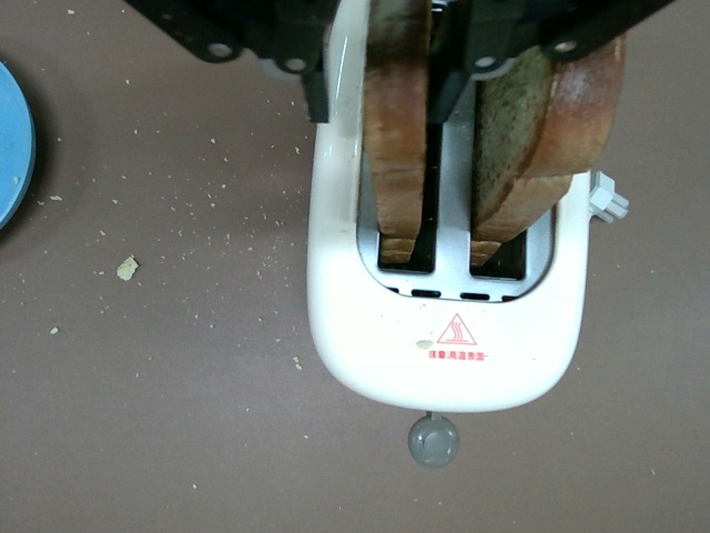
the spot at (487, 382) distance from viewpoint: 0.185 meters.
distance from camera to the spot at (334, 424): 0.337 meters.
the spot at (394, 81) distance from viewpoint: 0.116 meters.
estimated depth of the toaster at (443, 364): 0.184 meters.
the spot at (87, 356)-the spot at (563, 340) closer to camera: The spot at (563, 340).
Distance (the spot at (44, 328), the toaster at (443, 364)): 0.322 meters.
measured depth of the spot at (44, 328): 0.338 meters.
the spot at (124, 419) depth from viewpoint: 0.333 meters.
